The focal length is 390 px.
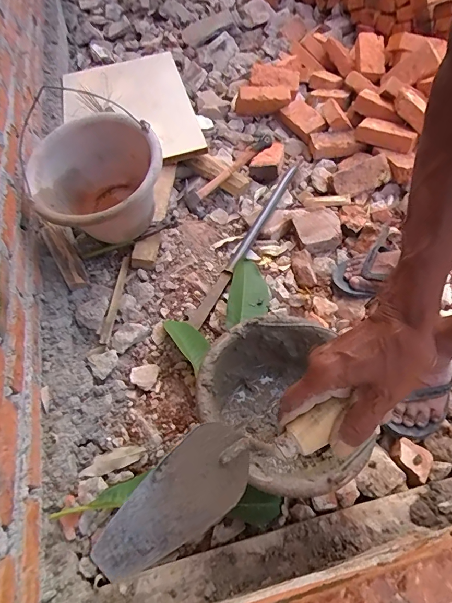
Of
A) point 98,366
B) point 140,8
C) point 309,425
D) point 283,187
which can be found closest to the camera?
point 309,425

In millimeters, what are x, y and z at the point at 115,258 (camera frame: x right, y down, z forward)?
(-243, -95, 854)

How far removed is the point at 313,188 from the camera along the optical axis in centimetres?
104.8

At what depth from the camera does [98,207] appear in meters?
0.867

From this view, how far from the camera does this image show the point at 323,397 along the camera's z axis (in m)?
0.295

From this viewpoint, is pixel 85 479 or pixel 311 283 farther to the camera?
pixel 311 283

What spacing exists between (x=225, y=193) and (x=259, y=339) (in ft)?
1.771

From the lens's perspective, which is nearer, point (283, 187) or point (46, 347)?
point (46, 347)

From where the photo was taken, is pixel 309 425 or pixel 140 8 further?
pixel 140 8

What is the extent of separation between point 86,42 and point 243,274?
1201 mm

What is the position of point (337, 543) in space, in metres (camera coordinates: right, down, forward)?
(0.156, 0.339, 0.544)

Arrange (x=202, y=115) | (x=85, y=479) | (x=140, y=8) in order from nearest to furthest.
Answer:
(x=85, y=479), (x=202, y=115), (x=140, y=8)

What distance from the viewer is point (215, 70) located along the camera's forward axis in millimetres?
1357

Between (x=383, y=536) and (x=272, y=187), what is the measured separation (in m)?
0.799

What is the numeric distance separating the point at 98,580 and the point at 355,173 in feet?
3.267

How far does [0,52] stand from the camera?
2.493 ft

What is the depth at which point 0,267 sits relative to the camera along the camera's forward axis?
57.4cm

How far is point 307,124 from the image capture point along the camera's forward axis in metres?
1.134

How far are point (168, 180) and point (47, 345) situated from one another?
1.639 feet

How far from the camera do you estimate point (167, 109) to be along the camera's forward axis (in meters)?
1.148

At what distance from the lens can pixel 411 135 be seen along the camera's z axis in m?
1.004

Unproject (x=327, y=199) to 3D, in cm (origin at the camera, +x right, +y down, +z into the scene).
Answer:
(26.7, -26.8, 101.9)

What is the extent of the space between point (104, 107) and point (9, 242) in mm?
605
